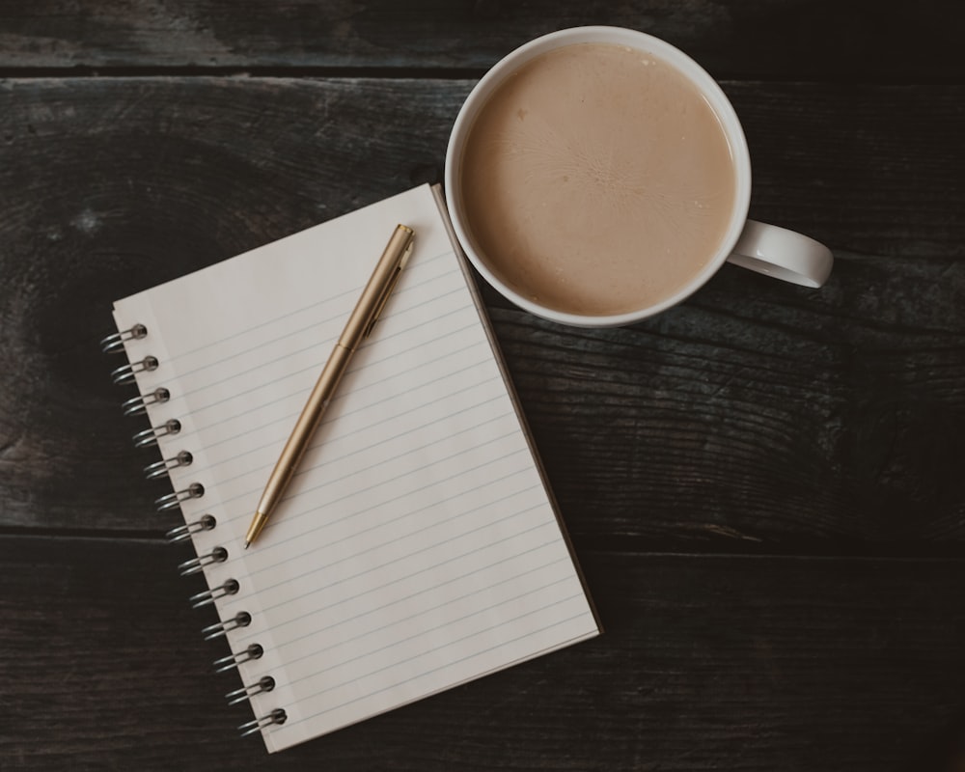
the gold ballpoint pen real-world length	136 millimeters
the white ceramic mug width across	99 millimeters
width (the pen barrel located at x=304, y=428)	8 millimeters
the pen clip - width	3 millimeters
distance camera to the pen barrel located at x=304, y=428	488 millimeters
object length the pen barrel located at x=304, y=428	70 millimeters
required jaw opening for the gold ballpoint pen	6 millimeters
width across the spiral notebook	143 millimeters
